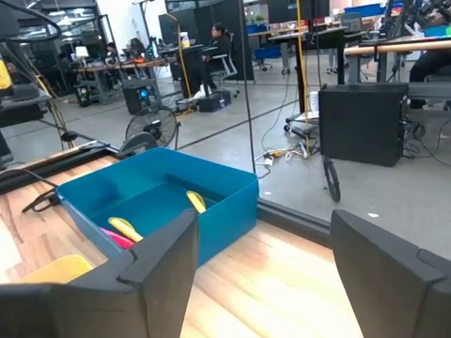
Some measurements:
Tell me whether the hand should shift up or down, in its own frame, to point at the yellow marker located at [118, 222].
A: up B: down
B: down
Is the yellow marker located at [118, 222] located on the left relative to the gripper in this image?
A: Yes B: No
A: Yes
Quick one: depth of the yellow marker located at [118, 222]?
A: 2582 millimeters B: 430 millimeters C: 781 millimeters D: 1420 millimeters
B: 430 millimeters
